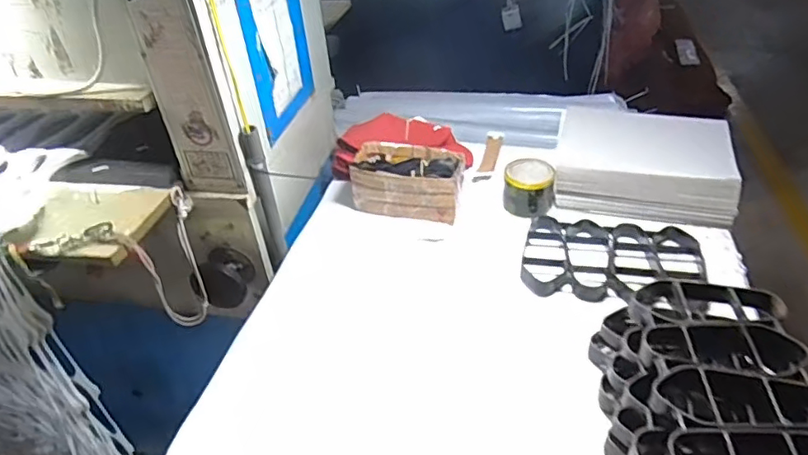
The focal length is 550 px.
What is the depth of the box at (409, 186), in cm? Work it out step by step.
Endpoints: (348, 169), (462, 185)
Real size ≈ 21.7 cm
Size in the image = √((462 - 348)² + (185 - 169)²) = 115 px
Depth = focal length · real size / size in the image = 550 · 21.7 / 115 = 103.8 cm
